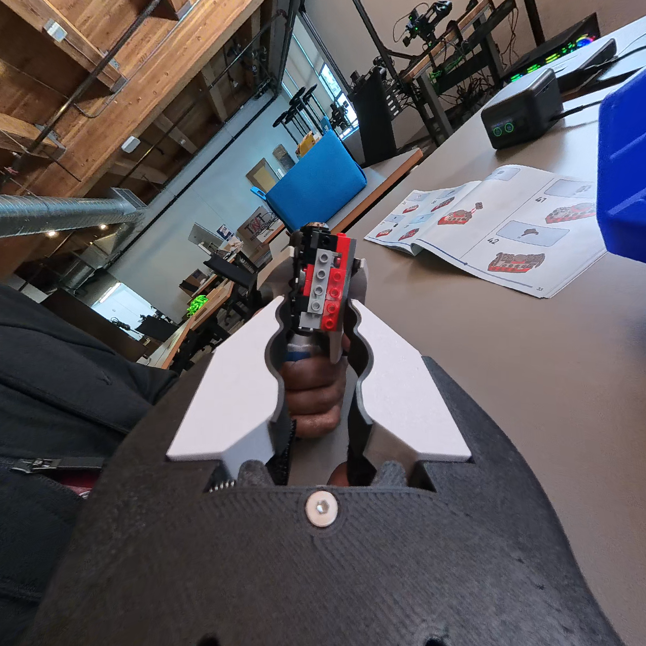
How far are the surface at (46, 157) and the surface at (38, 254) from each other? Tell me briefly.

Looks like 6.6 ft.

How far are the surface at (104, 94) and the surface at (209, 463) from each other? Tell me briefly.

Looks like 17.7 ft.

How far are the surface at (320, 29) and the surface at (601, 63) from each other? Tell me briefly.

Looks like 18.5 ft.

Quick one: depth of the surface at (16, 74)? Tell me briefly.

Its depth is about 9.1 ft.

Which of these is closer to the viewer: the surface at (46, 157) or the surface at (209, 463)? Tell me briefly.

Should be the surface at (209, 463).

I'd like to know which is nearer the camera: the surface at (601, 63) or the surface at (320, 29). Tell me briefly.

The surface at (601, 63) is closest.

